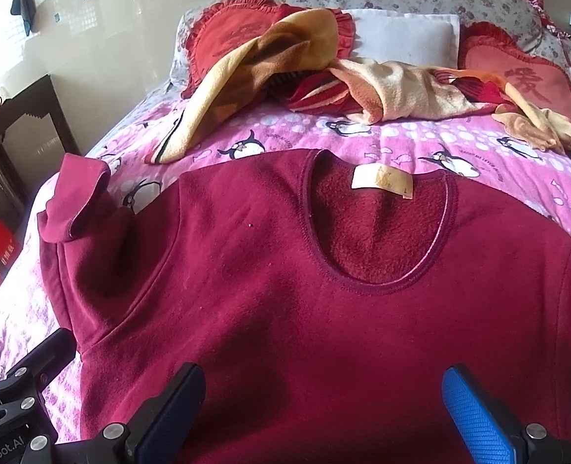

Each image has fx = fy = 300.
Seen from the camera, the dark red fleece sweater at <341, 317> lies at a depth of 18.4 cm.
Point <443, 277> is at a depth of 18.0 cm.
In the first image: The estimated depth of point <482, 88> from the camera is 35.3 cm.
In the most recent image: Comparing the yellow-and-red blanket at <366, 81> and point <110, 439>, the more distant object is the yellow-and-red blanket at <366, 81>.
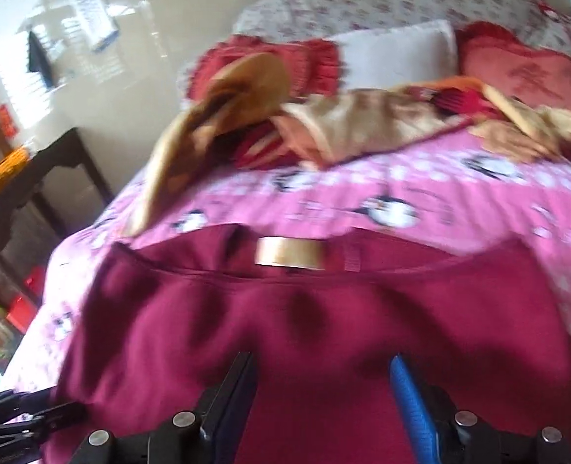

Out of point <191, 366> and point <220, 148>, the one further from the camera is point <220, 148>.
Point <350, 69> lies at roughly 59.7 cm from the camera.
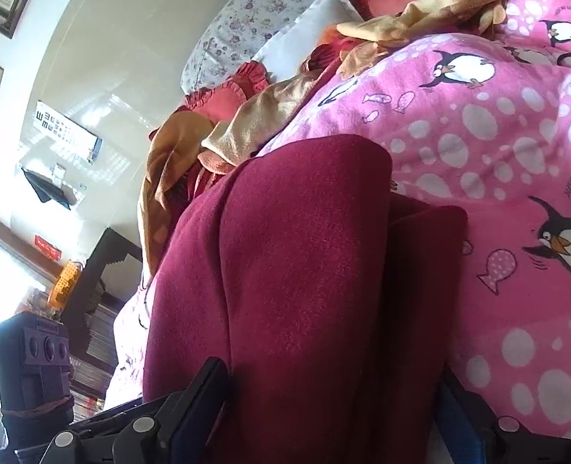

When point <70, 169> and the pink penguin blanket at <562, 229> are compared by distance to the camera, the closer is the pink penguin blanket at <562, 229>.
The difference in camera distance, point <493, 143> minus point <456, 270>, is 2.6 cm.
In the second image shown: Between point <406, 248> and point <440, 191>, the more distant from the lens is point <440, 191>.
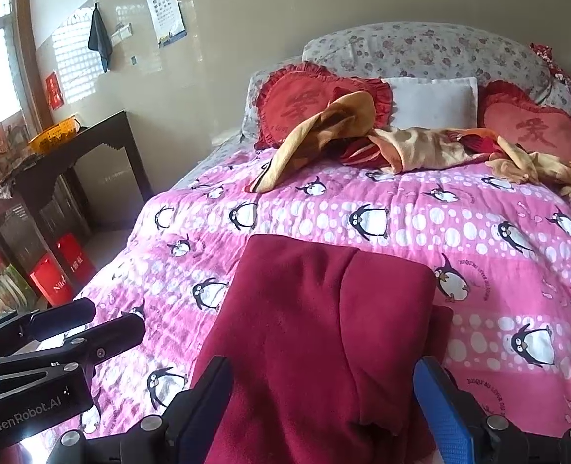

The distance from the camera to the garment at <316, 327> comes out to 23.5 cm.
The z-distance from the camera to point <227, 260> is 42.5 cm.
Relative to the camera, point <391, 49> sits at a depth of 84.8 cm.
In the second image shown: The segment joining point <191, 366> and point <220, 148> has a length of 23.9 cm.
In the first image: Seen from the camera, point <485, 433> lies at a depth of 5.9 cm.
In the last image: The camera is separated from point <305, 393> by 18.5 cm.
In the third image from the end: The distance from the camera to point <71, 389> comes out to 20.0 cm.
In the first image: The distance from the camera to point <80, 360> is 18.4 cm.
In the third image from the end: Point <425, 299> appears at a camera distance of 14.7 cm.
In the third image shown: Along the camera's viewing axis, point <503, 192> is 12.5 cm out.
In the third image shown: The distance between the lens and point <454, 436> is 6.6 cm.
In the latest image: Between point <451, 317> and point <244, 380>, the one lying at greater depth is point <451, 317>.
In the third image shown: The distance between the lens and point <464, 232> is 11.5 cm.
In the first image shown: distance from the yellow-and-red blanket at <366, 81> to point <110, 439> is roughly 35.4 cm
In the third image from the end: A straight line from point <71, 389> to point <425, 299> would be 29.8 cm long.
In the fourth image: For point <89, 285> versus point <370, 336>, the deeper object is point <89, 285>.
